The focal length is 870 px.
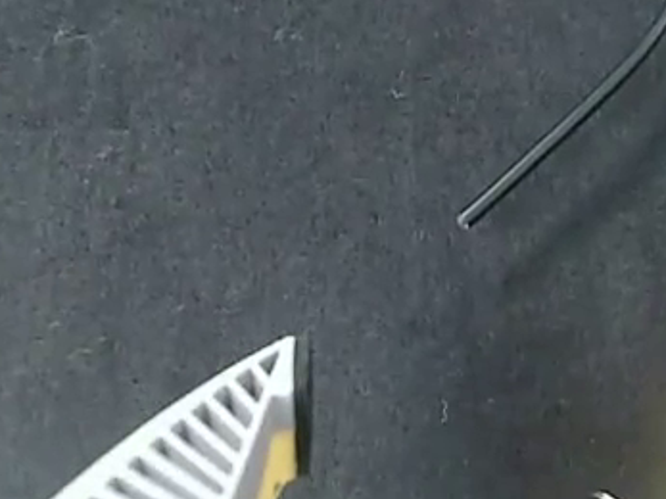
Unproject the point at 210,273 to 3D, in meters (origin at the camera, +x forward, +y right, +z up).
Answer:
(0.193, -0.027, -0.005)

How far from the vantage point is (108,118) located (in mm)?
207

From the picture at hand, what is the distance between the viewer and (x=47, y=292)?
192 mm

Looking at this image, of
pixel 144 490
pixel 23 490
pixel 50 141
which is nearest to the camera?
pixel 144 490

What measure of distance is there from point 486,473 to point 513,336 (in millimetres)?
29

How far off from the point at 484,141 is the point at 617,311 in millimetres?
49

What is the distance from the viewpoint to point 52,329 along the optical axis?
0.19 metres

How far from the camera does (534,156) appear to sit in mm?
197

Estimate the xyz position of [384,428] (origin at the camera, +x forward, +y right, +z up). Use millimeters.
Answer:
(180, 11, -37)

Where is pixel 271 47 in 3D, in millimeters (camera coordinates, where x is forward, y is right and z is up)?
(212, -15, 49)

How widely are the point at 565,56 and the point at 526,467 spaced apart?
0.10 meters

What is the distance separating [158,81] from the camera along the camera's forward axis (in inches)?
8.26

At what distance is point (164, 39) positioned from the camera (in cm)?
21.4

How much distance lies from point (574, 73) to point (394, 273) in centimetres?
6.6

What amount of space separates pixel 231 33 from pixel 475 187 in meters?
0.07

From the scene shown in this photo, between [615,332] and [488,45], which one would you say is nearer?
[615,332]

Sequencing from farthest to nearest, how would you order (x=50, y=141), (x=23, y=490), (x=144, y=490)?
1. (x=50, y=141)
2. (x=23, y=490)
3. (x=144, y=490)

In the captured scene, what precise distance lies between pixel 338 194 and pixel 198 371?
50 millimetres

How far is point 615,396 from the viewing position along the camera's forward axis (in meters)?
0.18

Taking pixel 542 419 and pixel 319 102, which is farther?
pixel 319 102

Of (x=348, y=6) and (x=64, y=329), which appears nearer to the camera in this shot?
(x=64, y=329)

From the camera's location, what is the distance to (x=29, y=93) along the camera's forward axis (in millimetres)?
210

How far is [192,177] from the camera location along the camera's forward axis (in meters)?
0.20
